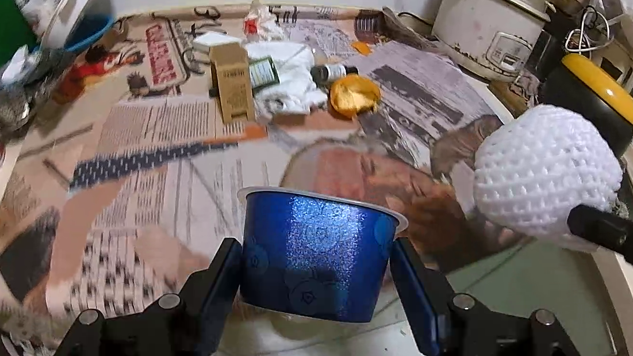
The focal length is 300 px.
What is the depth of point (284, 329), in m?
0.202
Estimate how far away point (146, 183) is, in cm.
26.3
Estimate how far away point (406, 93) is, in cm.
44.6
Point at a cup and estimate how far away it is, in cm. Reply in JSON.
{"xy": [316, 253], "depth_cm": 9.5}
